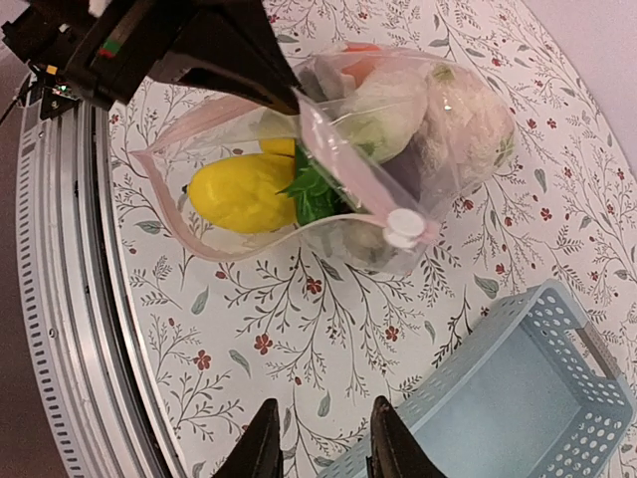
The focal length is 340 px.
Input: Is the slotted basket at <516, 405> to the gripper's left or to its right? Answer in JSON.
Output: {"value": "right"}
Input: Am I supposed to move up or down in my camera frame to point at the yellow toy fruit at <233, 193>? Answer in JSON.
Output: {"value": "up"}
Input: Does the yellow toy fruit at <233, 193> lie on the left-hand or right-hand side of the gripper? Answer in JSON.
Output: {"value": "left"}
